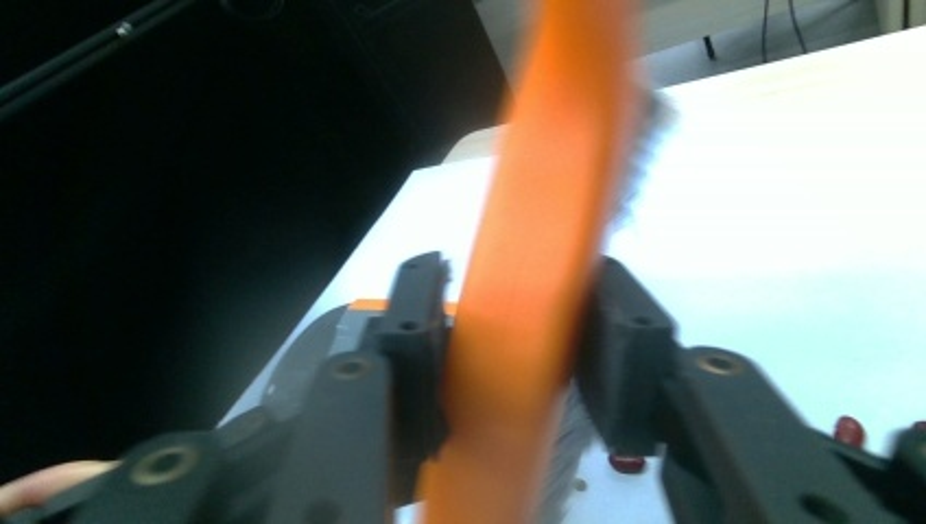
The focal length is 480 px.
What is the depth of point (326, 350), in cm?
38.6
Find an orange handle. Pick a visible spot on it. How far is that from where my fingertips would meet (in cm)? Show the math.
Where the fingertips would meet: pixel (499, 288), depth: about 11.2 cm
Orange handle: pixel (547, 219), depth: about 8.7 cm
Ahead = object depth - fingertip depth = 8.7 - 11.2 = -2.5 cm
Right of the fingertips: about 0.7 cm
Down from the fingertips: about -1.4 cm
Distance = sqrt(ahead^2 + right^2 + down^2) = sqrt((-2.5)^2 + 0.7^2 + (-1.4)^2) = 2.9 cm
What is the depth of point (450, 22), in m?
1.250
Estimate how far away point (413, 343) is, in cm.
7.4
